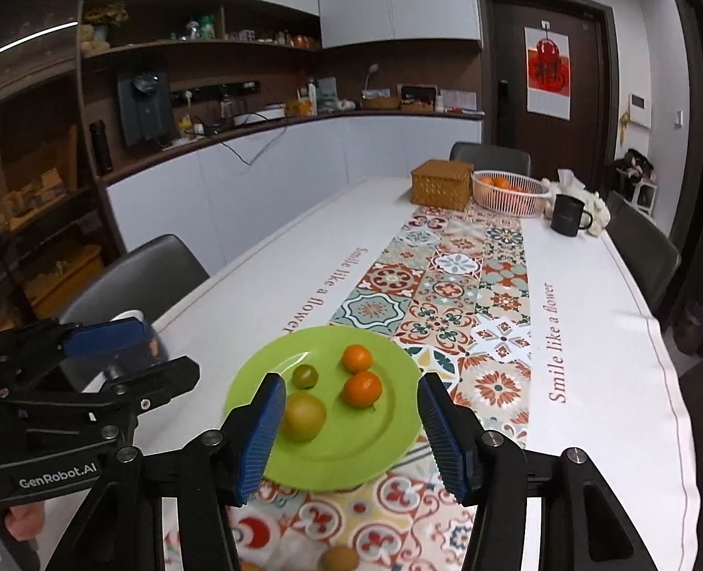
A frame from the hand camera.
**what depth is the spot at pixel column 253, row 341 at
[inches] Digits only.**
16.4

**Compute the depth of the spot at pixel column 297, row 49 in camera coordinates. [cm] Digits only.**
156.5

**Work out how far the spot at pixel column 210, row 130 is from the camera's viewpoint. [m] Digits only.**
1.235

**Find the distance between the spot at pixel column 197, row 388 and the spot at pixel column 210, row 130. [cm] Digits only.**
134.9

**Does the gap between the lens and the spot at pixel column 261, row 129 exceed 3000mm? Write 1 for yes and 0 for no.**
0

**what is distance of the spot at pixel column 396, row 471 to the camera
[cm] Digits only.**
24.9

